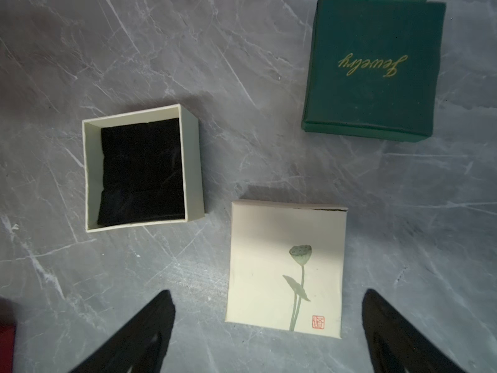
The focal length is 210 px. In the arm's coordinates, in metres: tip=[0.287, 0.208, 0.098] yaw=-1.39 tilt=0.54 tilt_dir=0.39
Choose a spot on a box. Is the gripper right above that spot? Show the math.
Box: at (150, 117)
Where the gripper would land: (279, 259)
Gap right in the picture ≈ -0.105 m
Gap up in the picture ≈ 0.104 m
Picture right, in the arm's axes = (cos(yaw), sin(yaw)) = (cos(-1.39), sin(-1.39)) = (0.180, -0.984)
Picture up, in the arm's axes = (-sin(yaw), cos(yaw)) = (0.984, 0.180)
Move = gap right × picture right + gap up × picture up = -0.105 × (0.180, -0.984) + 0.104 × (0.984, 0.180) = (0.083, 0.122) m
New position = tip + move = (0.287, 0.208) + (0.083, 0.122) = (0.370, 0.330) m
Length of the move = √(0.083² + 0.122²) = 0.148 m
Lined up (within 0.02 m)? 0.148 ≥ 0.02, so no
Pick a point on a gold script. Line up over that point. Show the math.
Gold script: at (365, 64)
Where the gripper would land: (279, 259)
Gap right in the picture ≈ 0.061 m
Gap up in the picture ≈ 0.128 m
Picture right, in the arm's axes = (cos(yaw), sin(yaw)) = (cos(-1.39), sin(-1.39)) = (0.180, -0.984)
Picture up, in the arm's axes = (-sin(yaw), cos(yaw)) = (0.984, 0.180)
Move = gap right × picture right + gap up × picture up = 0.061 × (0.180, -0.984) + 0.128 × (0.984, 0.180) = (0.137, -0.037) m
New position = tip + move = (0.287, 0.208) + (0.137, -0.037) = (0.424, 0.171) m
Length of the move = √(0.137² + (-0.037)²) = 0.142 m
Lined up already (within 0.02 m)? 0.142 ≥ 0.02, so no
